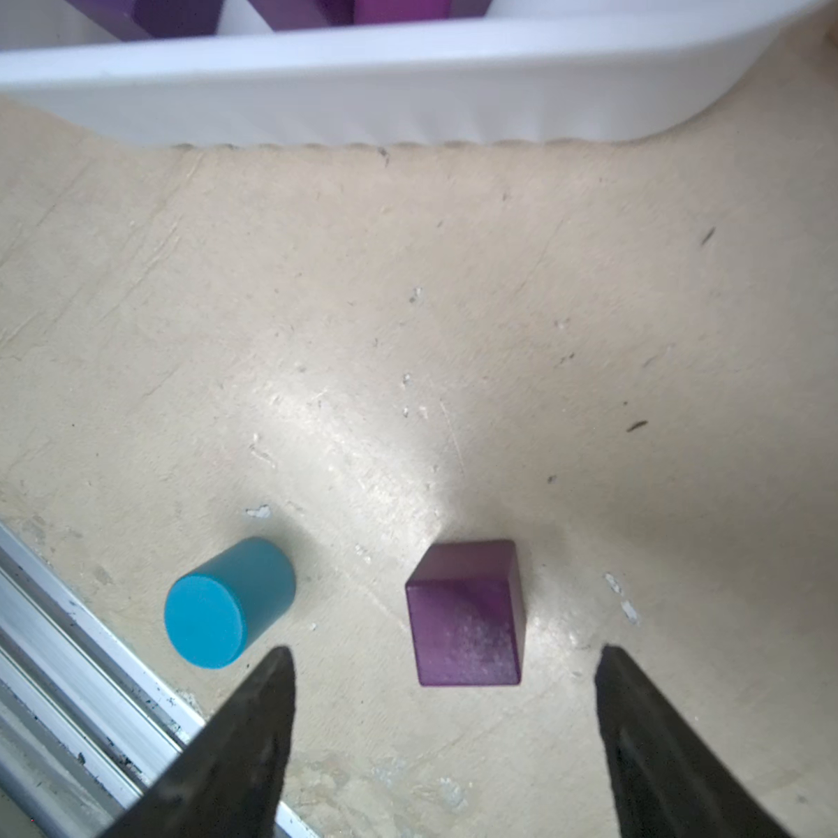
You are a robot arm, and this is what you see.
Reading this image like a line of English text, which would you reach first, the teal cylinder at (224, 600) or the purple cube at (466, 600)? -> the teal cylinder
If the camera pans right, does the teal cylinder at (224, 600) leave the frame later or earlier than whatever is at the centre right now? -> earlier
